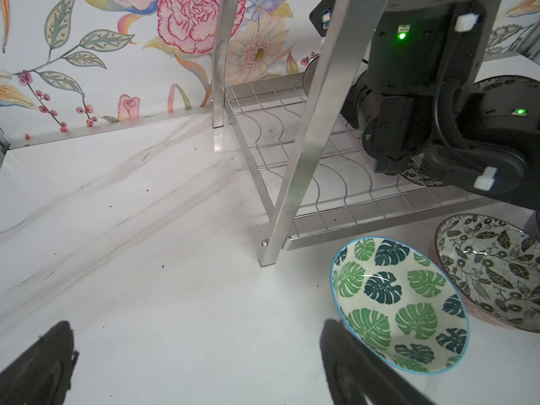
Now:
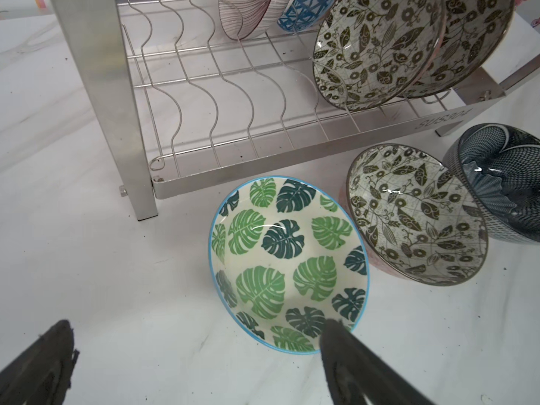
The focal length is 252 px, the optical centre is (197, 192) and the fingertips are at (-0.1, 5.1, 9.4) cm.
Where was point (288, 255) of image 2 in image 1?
[388, 301]
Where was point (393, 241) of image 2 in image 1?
[486, 296]
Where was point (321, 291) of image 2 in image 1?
[424, 332]
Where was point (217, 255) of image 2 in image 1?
[337, 294]
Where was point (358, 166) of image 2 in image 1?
[442, 230]
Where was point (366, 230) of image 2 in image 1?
[458, 284]
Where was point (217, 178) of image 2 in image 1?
[327, 237]
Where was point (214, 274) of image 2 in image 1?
[339, 307]
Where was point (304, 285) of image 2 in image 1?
[406, 326]
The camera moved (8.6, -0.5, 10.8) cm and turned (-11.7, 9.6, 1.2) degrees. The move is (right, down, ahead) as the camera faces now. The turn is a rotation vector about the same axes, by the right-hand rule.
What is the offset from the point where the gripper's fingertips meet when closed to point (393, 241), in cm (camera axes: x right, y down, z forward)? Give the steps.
Same point in image 1: (486, 296)
Lens distortion: small, but non-square pixels can throw off triangulation
Estimated depth ≈ 24.9 cm
Right of the camera ≈ 19.4 cm
Down from the camera ≈ 4.6 cm
From the fingertips = (right, down, depth) − fingertips = (19.4, 4.6, 24.9) − (-0.1, 5.1, 9.4) = (19.5, -0.5, 15.5) cm
Between the fingers? no
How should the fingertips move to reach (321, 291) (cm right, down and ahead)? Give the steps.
Same point in image 1: (424, 332)
Lens distortion: small, but non-square pixels can throw off triangulation
Estimated depth ≈ 21.1 cm
Right of the camera ≈ 10.4 cm
Down from the camera ≈ 7.8 cm
From the fingertips = (right, down, depth) − fingertips = (10.4, 7.8, 21.1) − (-0.1, 5.1, 9.4) = (10.5, 2.7, 11.7) cm
Between the fingers? no
